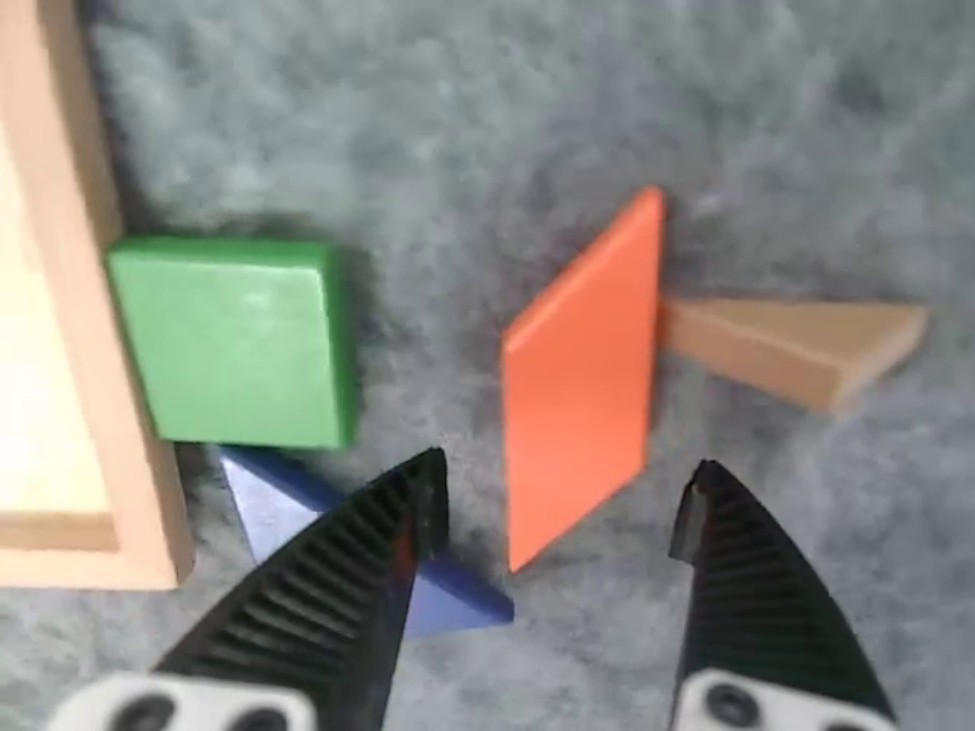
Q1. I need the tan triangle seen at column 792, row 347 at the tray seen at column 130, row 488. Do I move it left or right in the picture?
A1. left

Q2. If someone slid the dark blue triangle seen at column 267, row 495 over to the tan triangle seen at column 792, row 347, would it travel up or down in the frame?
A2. up

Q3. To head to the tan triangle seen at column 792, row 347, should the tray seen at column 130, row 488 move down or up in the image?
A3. up

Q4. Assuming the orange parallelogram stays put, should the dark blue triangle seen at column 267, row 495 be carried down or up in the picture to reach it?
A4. up

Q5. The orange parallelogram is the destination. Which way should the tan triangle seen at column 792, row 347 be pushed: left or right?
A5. left

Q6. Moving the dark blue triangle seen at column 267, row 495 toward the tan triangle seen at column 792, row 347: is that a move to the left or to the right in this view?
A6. right

